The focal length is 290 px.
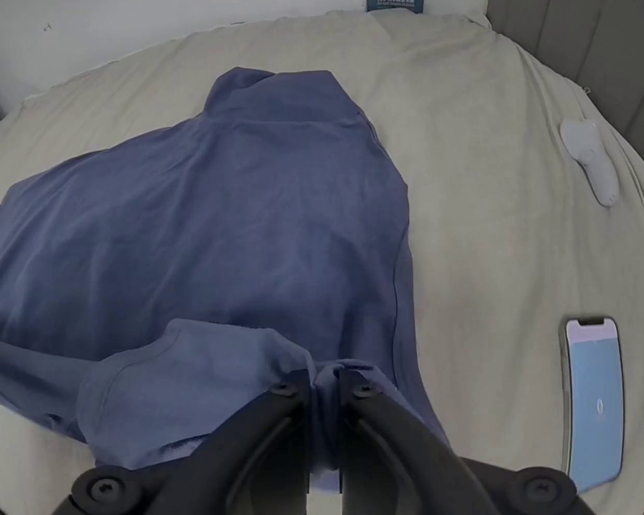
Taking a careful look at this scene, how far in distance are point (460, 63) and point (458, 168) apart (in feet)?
0.923

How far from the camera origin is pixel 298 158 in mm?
284

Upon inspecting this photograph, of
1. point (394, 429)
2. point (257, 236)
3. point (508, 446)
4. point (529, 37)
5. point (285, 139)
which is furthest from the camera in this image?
point (529, 37)

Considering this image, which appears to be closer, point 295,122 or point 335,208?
point 335,208

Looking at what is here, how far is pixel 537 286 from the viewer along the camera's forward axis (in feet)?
0.657

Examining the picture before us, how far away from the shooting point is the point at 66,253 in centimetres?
25.5

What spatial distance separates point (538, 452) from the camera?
5.57 inches

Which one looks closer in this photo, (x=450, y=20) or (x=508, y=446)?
(x=508, y=446)

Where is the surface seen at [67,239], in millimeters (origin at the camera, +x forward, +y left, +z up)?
(265, 306, 19)

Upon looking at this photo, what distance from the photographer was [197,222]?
259 mm

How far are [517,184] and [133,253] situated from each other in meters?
0.389

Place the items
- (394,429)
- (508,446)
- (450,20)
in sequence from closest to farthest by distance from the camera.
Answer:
1. (394,429)
2. (508,446)
3. (450,20)

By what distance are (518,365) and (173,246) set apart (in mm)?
303

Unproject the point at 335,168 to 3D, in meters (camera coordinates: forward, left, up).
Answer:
(0.270, -0.012, 0.085)

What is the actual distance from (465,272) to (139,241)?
0.976ft

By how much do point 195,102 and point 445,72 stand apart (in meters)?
0.385

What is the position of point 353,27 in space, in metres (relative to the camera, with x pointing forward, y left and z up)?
(0.521, -0.069, 0.513)

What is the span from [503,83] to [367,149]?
0.961 ft

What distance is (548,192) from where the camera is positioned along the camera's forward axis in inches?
9.45

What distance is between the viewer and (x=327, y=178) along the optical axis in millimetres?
264

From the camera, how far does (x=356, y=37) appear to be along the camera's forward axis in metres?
0.473

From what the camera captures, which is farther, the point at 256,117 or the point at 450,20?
the point at 450,20

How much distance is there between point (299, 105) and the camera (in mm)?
298
